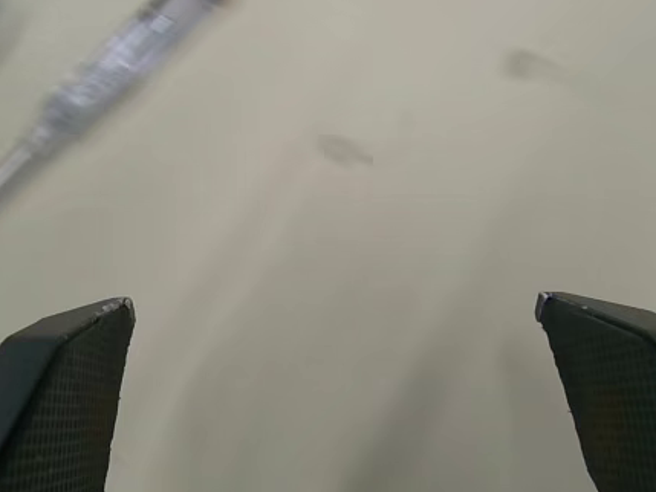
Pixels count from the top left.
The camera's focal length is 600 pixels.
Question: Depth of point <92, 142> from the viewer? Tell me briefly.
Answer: Along the camera's viewing axis, point <92, 142> is 18.3 cm out.

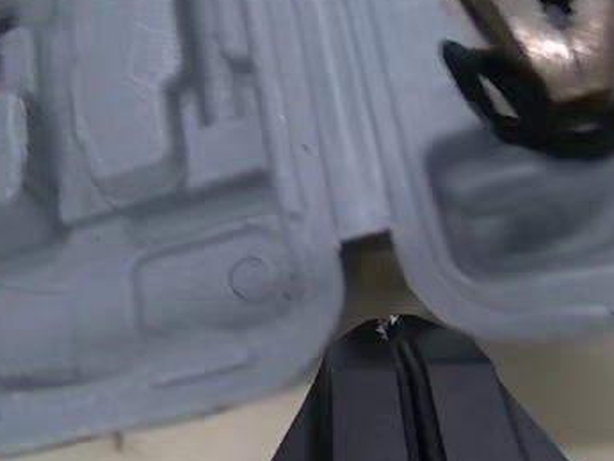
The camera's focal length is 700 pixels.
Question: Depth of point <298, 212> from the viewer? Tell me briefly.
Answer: Along the camera's viewing axis, point <298, 212> is 10.4 cm out.

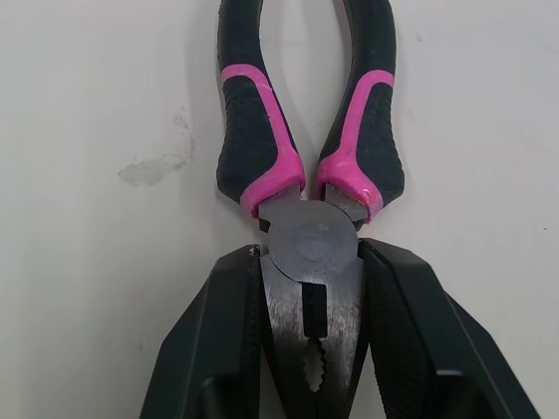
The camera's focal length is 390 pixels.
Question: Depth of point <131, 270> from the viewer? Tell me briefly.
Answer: Along the camera's viewing axis, point <131, 270> is 9.9 cm out.

